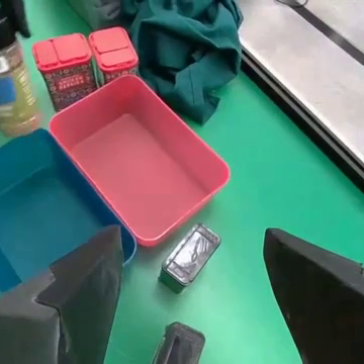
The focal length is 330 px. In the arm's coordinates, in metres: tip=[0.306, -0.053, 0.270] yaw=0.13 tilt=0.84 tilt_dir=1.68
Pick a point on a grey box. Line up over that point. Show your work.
Grey box: pixel (190, 253)
Going straight down, the gripper lands at: (166, 317)
Gap right in the picture ≈ 0.020 m
Gap up in the picture ≈ 0.049 m
Picture right, in the arm's axes = (cos(yaw), sin(yaw)) = (cos(0.13), sin(0.13)) = (0.992, 0.130)
Picture up, in the arm's axes = (-sin(yaw), cos(yaw)) = (-0.130, 0.992)
Move = gap right × picture right + gap up × picture up = 0.020 × (0.992, 0.130) + 0.049 × (-0.130, 0.992) = (0.013, 0.051) m
Target = tip + move = (0.306, -0.053) + (0.013, 0.051) = (0.319, -0.002) m
Distance to move = √(0.013² + 0.051²) = 0.053 m
Already lined up (within 0.02 m)? 0.053 ≥ 0.02, so no
